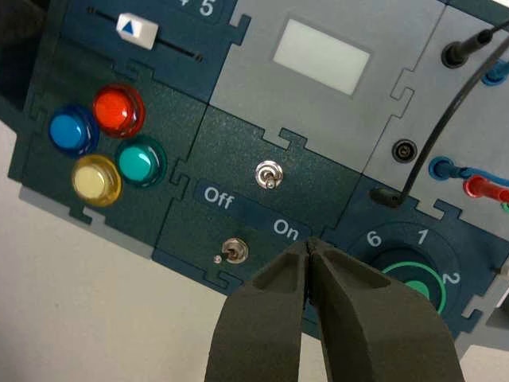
(1) A mislabeled point sits on the knob dial although it was supposed to mark the top switch. Is the mistake an offset to the left or right?
A. left B. right
Solution: B
(2) If the photo were cut along a vertical line running between the knob dial and the top switch, which piece would hold the top switch, the left or right one?
A. right B. left
Solution: B
